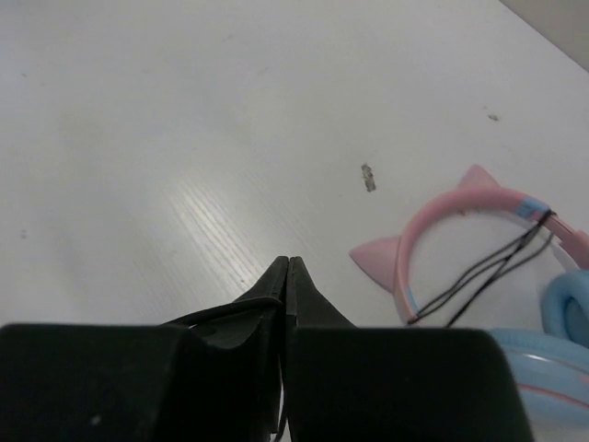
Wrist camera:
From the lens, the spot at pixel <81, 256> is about 331 mm away.
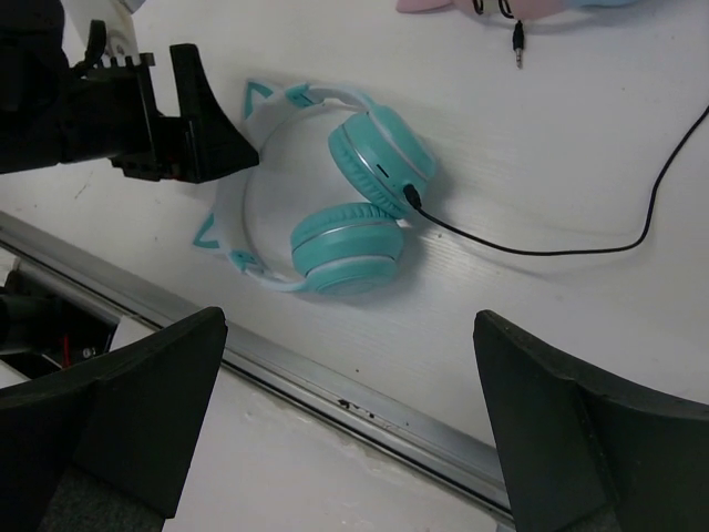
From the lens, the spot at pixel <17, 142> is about 259 mm away.
